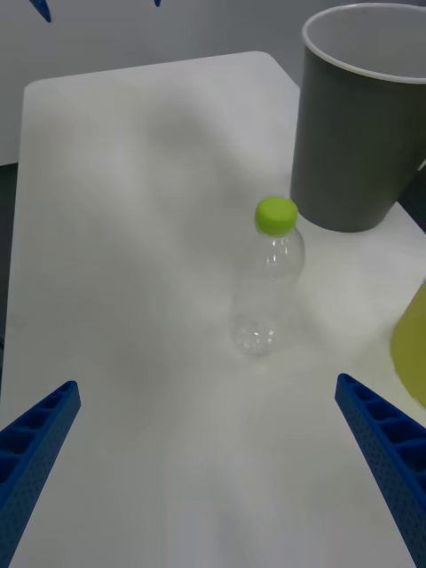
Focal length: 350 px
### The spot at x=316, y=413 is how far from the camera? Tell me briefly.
Somewhere near 15 in.

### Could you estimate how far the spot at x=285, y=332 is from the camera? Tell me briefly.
Depth: 17 in.

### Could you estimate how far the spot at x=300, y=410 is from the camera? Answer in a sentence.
I'd say 15 in.

